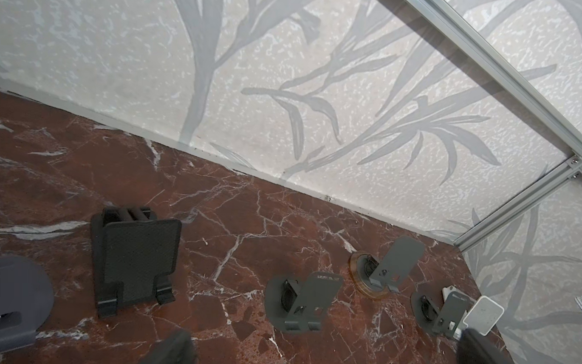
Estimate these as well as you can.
viewer distance to pixel (377, 111) = 53.4cm
pixel (74, 346) observed depth = 30.4cm
farther from viewpoint pixel (173, 349) vs pixel (445, 339) = pixel (445, 339)
distance camera to pixel (337, 80) = 49.1cm
